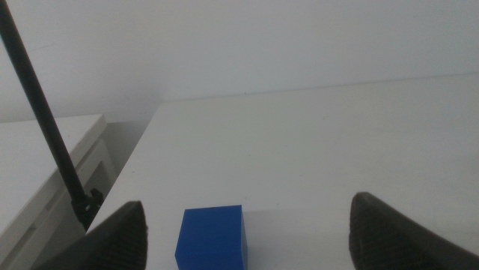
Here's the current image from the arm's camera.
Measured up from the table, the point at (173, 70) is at 6.8 centimeters.
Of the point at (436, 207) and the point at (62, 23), the point at (436, 207) is lower.
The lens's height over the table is 24.7 centimeters.
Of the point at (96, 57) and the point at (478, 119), the point at (96, 57) is higher.
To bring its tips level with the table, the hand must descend 16.2 centimeters.
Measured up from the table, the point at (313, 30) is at 10.6 centimeters.
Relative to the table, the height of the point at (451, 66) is 1.6 centimeters.
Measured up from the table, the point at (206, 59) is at 8.1 centimeters.
